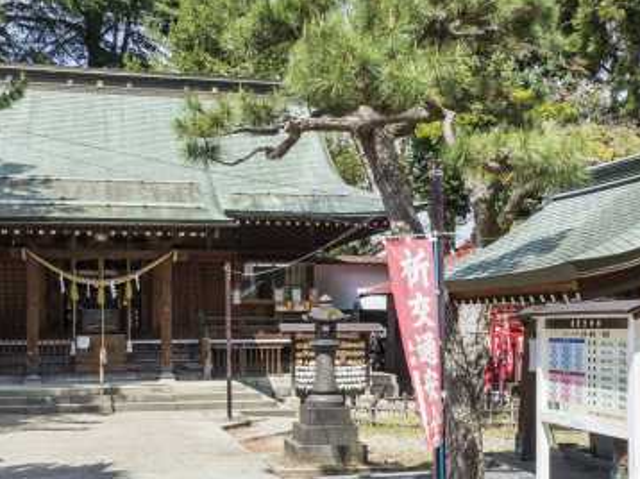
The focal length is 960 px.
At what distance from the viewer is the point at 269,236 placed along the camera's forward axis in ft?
73.0

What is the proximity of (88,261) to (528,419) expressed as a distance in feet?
39.9

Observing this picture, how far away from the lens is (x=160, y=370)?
21.0m

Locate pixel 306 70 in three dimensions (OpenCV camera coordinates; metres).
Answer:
(-0.11, -1.37, 7.74)

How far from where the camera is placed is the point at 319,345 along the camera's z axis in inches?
526

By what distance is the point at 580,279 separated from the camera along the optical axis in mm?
8336

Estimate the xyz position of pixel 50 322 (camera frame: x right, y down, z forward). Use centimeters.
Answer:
(-611, 188, 2207)

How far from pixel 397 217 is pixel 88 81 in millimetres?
19120

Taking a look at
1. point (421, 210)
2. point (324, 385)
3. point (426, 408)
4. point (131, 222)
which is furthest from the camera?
point (421, 210)

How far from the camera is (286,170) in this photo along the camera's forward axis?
2369 centimetres

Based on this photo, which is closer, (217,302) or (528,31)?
(528,31)

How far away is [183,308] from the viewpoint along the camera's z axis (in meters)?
22.3

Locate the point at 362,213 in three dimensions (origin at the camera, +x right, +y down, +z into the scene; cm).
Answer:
(91, -56, 2073)

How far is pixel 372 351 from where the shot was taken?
23.5m

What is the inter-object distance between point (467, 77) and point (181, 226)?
12346 millimetres

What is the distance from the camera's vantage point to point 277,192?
22.3 m

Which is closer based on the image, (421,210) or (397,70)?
(397,70)

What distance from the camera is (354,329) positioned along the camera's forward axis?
19831 millimetres

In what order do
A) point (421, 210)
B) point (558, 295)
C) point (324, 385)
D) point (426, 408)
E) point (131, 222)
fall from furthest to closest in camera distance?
point (421, 210)
point (131, 222)
point (324, 385)
point (558, 295)
point (426, 408)

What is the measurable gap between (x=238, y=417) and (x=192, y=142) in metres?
8.91

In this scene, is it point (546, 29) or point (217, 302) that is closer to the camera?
point (546, 29)

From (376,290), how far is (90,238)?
6.43 m

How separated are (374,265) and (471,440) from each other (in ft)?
60.9
